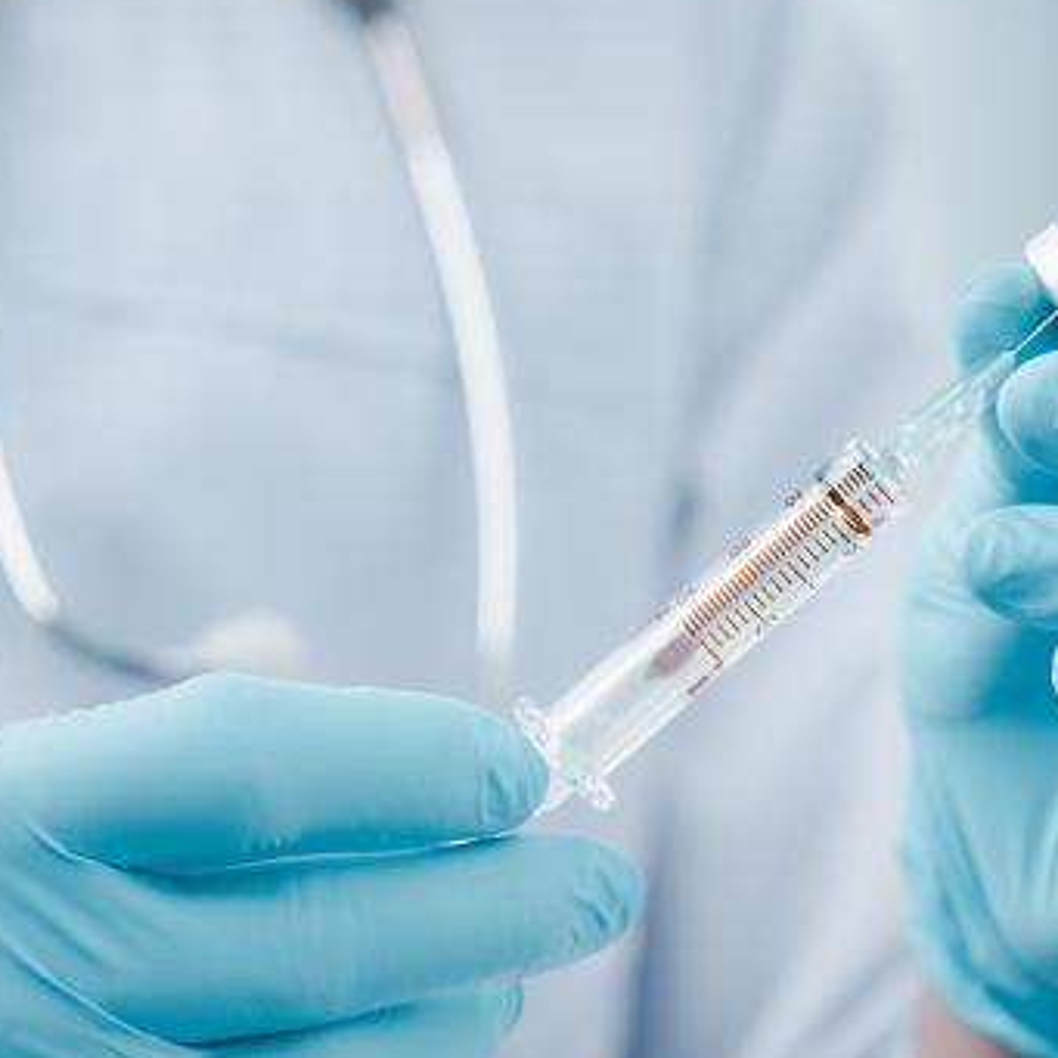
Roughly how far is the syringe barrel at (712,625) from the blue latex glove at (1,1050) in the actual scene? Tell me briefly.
Roughly 4.6 inches in a straight line.
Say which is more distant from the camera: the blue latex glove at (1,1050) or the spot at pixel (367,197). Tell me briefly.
I think the spot at pixel (367,197).
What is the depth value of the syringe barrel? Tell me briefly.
I'd say 18.9 inches.
